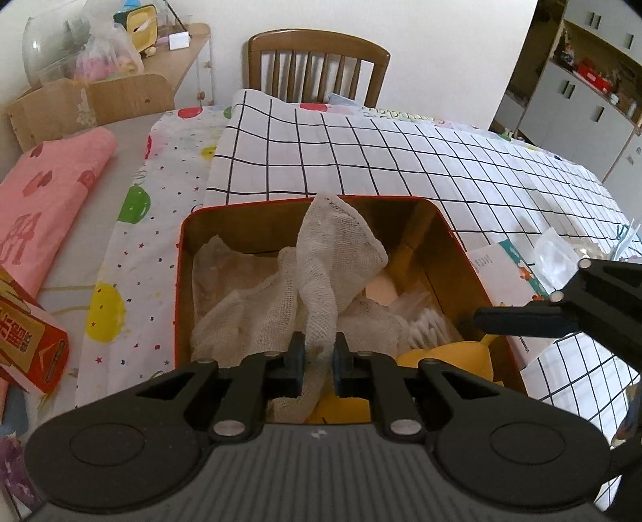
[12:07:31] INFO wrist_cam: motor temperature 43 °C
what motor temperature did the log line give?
the log line gave a motor temperature of 43 °C.
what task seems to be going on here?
picking up a white cloth with the gripper
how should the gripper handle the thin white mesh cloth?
pinch a raised fold gently and lift it slowly so the loose weave doesn't snag or tear.
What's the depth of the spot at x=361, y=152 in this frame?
It's roughly 34.8 cm from the lens.
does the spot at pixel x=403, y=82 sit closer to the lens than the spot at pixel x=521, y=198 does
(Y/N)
N
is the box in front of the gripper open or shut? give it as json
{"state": "open"}
